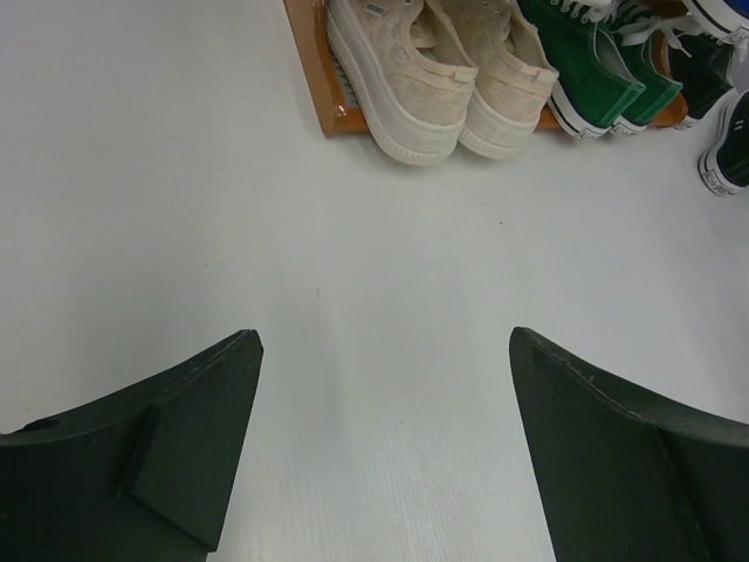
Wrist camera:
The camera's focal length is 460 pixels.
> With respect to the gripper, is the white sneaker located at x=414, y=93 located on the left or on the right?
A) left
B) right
B
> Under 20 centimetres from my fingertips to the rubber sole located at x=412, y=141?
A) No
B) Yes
A
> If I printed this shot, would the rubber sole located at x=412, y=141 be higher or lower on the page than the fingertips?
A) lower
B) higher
B
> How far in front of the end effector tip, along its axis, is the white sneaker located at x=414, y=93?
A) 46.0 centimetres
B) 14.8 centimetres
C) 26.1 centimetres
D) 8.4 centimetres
C
